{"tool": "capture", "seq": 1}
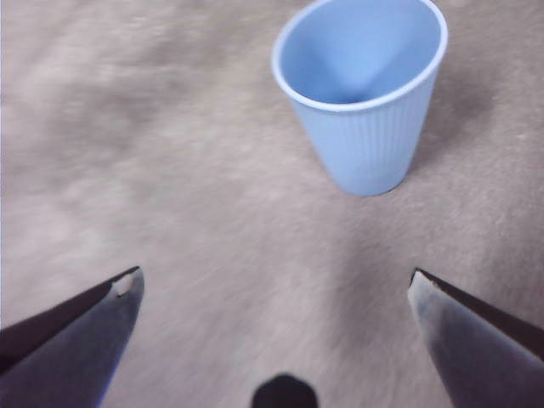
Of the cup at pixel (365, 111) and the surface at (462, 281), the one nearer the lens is the cup at pixel (365, 111).
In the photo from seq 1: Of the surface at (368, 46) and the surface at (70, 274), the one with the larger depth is the surface at (70, 274).
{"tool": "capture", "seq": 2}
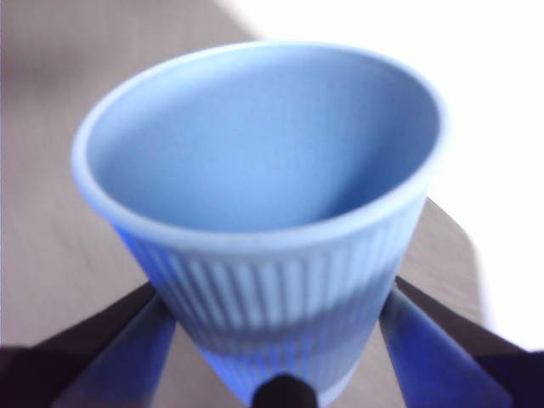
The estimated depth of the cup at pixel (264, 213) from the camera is 142 mm.
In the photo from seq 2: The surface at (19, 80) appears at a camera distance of 351 mm.
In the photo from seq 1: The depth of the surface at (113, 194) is 326 mm.
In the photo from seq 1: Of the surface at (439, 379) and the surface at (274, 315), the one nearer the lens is the surface at (439, 379).
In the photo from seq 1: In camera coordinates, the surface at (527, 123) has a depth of 261 mm.
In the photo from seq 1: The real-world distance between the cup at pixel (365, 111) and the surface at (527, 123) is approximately 158 mm.
